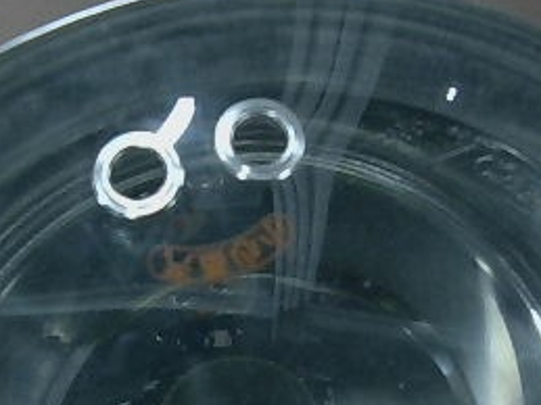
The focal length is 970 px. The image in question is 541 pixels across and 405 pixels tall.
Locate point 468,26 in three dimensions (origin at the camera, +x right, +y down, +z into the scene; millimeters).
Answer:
(40, -35, 201)

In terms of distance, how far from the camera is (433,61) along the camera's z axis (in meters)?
0.205

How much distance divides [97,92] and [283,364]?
4.29 inches

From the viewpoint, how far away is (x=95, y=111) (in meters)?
0.200

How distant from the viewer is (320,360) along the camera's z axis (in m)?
0.273

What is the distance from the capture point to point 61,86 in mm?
193

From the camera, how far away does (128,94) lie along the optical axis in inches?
7.89

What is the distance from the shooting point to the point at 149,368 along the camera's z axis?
0.267m

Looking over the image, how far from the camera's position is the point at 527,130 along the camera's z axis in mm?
211

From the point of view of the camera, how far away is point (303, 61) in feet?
0.677

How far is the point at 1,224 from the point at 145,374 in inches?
3.03

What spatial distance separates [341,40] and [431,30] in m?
0.018

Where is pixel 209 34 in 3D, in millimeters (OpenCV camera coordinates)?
(-12, -33, 197)

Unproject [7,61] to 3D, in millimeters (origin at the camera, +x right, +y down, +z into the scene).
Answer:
(-49, -26, 184)

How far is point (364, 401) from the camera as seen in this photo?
0.275 m
